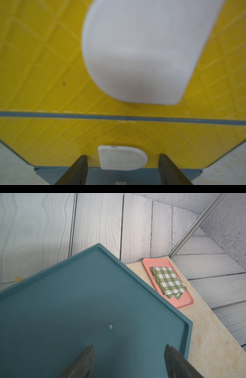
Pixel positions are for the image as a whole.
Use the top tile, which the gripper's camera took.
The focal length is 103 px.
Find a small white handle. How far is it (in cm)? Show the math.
Position in the image: (122, 158)
Endpoints: (99, 157), (147, 159)
Span in pixels = sqrt((147 - 99)**2 + (159 - 157)**2) = 48 px
True span ~ 4.2 cm
Depth = focal length * true span / span in pixels = 103 * 4.2 / 48 = 9.0 cm
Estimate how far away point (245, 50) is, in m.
0.046
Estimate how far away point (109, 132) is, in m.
0.075
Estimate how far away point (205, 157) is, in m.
0.096
